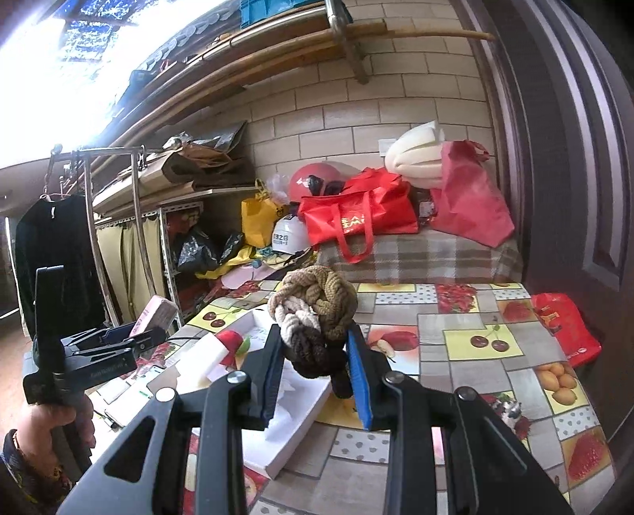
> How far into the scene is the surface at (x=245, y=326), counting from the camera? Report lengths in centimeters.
51.1 cm
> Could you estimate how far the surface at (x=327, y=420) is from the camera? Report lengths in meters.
0.287 m
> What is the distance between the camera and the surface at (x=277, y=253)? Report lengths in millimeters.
1039 mm
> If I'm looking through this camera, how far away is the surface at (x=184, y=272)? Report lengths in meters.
1.168 m
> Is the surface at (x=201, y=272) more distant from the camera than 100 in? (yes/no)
No
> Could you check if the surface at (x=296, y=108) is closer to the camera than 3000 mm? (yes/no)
Yes
